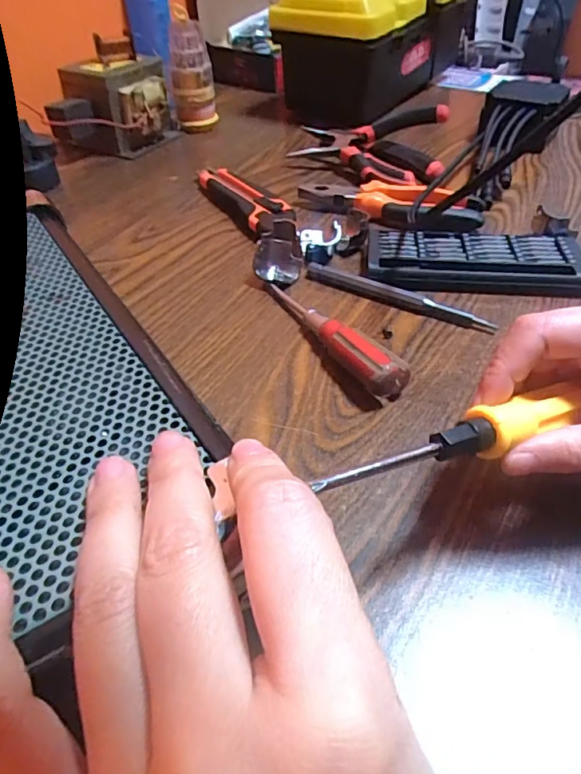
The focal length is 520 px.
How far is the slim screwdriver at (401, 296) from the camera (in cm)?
36.3
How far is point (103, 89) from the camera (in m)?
0.53
